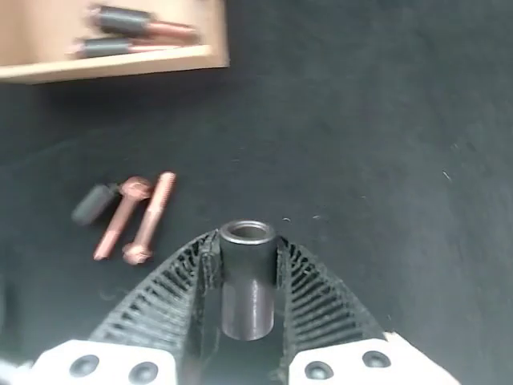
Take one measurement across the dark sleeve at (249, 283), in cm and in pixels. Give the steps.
True size ~ 4.4 cm
Edge pixels: (248, 220), (251, 340)
Size in pixels = sqrt((251 - 248)**2 + (340 - 220)**2) = 120 px
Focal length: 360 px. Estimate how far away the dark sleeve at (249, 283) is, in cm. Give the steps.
Distance from the camera = focal length * true size / size in pixels = 360 * 4.4 / 120 = 13.2 cm
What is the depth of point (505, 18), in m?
0.232
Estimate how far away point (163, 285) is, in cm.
10.3
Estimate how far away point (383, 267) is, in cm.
26.9
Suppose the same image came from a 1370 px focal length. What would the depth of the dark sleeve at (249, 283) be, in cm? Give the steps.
Distance from the camera = focal length * true size / size in pixels = 1370 * 4.4 / 120 = 50.2 cm
